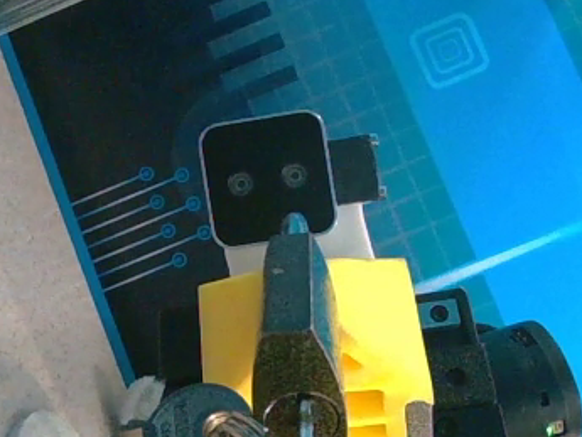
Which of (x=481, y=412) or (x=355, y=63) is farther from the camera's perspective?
(x=355, y=63)

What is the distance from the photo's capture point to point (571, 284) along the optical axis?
28.80 inches

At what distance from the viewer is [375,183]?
23.0 cm

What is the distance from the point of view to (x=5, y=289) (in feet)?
1.718

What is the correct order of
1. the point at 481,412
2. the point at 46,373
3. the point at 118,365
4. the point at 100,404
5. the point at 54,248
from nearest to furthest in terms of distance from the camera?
the point at 481,412, the point at 46,373, the point at 100,404, the point at 54,248, the point at 118,365

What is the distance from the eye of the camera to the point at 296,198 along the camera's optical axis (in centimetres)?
22.0

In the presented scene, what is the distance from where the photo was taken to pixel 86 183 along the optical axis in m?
0.791

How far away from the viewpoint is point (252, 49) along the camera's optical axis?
0.797m

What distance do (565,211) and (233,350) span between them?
27.09 inches

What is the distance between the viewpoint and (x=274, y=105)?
787 millimetres

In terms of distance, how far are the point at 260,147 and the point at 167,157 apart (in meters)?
0.586

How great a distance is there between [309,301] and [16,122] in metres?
0.684

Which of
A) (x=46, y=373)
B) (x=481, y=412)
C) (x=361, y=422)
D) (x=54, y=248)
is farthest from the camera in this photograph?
(x=54, y=248)

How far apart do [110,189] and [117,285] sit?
0.378 feet

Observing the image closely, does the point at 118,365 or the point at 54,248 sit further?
the point at 118,365

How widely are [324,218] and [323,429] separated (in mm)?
135

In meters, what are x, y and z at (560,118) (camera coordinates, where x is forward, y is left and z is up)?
(0.755, -0.309, 0.113)

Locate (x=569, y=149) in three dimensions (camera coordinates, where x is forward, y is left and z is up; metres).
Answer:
(0.750, -0.318, 0.078)

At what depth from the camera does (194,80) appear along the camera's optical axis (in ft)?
2.619

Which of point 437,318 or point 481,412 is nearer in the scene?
point 481,412

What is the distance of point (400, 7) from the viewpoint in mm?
789

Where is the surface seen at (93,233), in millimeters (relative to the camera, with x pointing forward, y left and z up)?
(782, 234, -19)

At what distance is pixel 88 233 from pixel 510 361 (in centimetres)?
61.5
